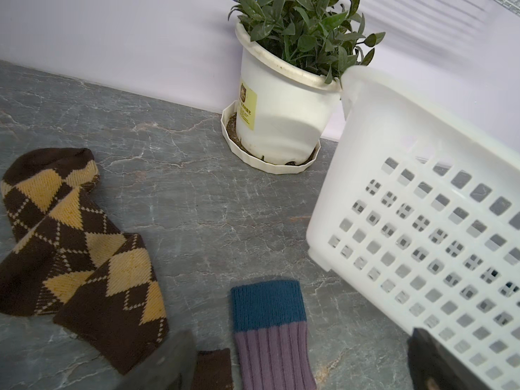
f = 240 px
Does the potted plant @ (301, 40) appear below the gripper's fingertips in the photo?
no
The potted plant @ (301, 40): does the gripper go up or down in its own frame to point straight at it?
up
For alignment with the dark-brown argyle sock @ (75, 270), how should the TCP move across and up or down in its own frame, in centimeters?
18.2 cm to the left and 4.3 cm down
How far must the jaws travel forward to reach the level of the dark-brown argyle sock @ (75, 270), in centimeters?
9.2 cm
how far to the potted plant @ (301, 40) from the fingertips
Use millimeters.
252 mm
